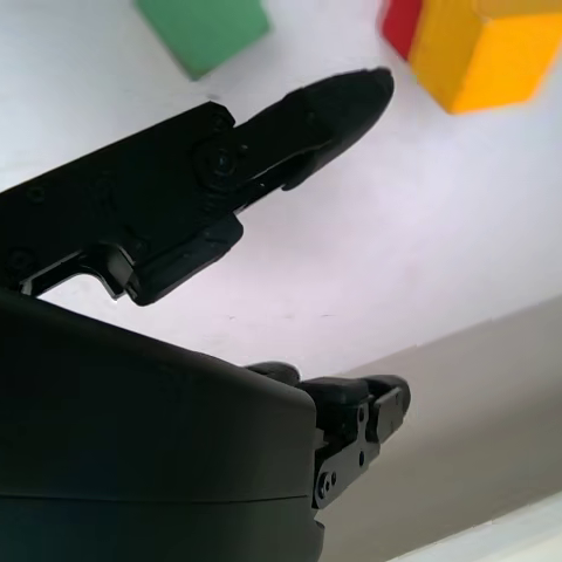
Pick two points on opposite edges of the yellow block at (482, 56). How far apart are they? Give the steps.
Actual size ~ 7.0 cm
Edges: (410, 56), (555, 56)
Size in pixels = 555 - 410 = 145 px
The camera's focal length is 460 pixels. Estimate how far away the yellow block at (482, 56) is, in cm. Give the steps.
Depth = focal length * actual size / size in pixels = 460 * 7.0 / 145 = 22.2 cm
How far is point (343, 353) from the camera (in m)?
0.663
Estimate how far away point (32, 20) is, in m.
0.229
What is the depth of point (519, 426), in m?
0.822
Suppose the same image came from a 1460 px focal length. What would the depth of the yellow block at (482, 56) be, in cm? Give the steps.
Depth = focal length * actual size / size in pixels = 1460 * 7.0 / 145 = 70.5 cm
